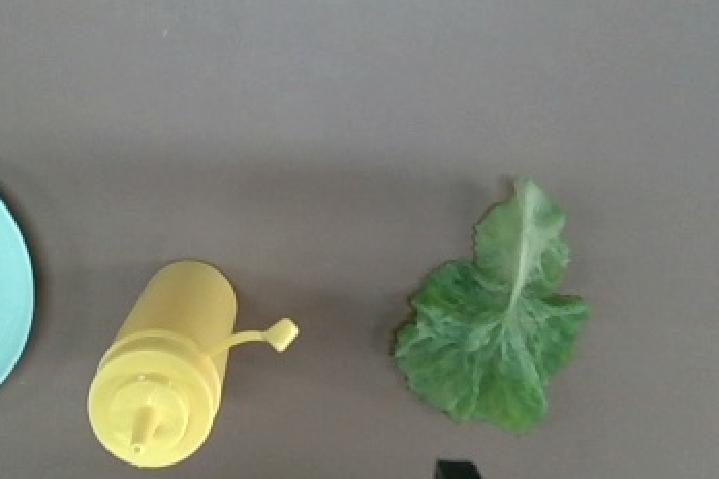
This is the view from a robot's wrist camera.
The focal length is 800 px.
Tallying items from right to left across the image, does the yellow plastic squeeze bottle near (x=155, y=393) get tallied before the lettuce leaf? No.
If the robot exchanged the positions of the lettuce leaf and the yellow plastic squeeze bottle near (x=155, y=393), would the yellow plastic squeeze bottle near (x=155, y=393) appear on the right or left of the lettuce leaf? Right.
